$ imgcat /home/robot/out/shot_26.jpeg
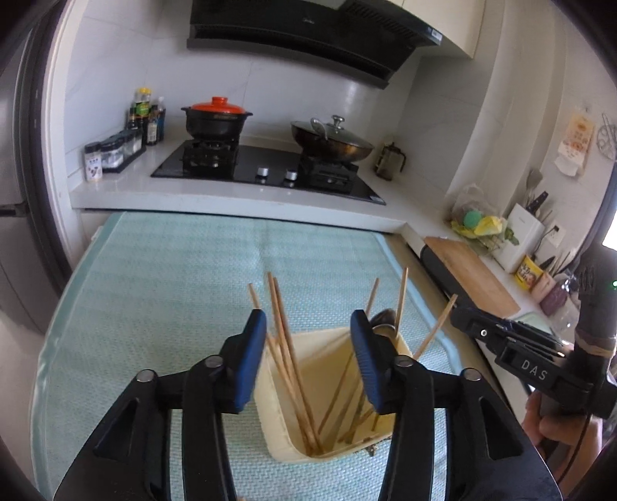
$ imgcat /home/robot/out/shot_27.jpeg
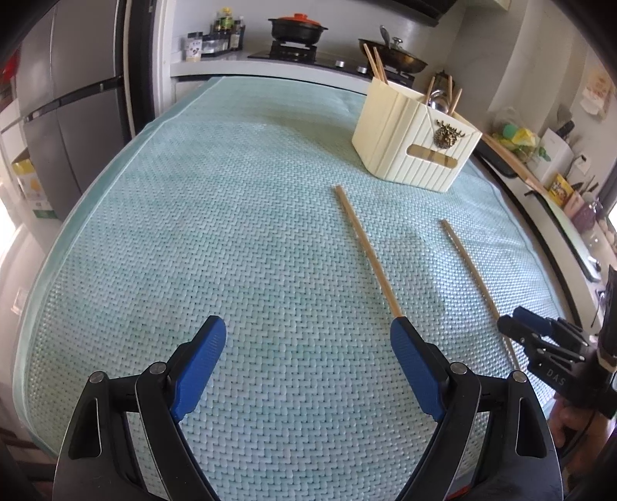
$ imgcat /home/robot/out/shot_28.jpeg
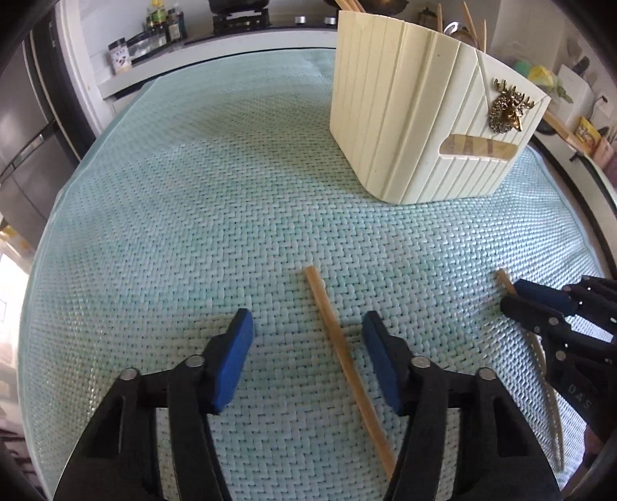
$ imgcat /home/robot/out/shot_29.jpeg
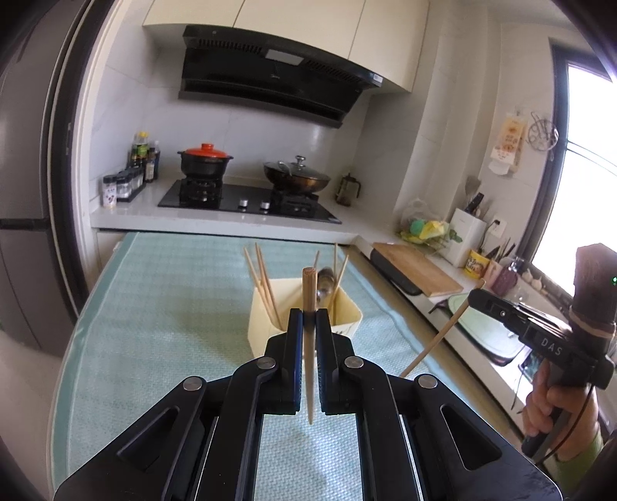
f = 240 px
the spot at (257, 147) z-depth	118 cm.
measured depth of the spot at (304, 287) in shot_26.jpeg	46 cm.
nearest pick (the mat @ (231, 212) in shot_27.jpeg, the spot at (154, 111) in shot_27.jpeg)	The mat @ (231, 212) in shot_27.jpeg.
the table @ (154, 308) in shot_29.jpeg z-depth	41 cm.
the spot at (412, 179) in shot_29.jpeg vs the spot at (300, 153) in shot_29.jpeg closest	The spot at (412, 179) in shot_29.jpeg.
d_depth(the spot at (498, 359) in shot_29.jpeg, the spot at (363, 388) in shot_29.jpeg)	34 cm.
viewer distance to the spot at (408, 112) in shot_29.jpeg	94 cm.
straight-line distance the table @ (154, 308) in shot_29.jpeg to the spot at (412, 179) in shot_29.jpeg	112 cm.
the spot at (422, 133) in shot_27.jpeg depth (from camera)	25 cm.
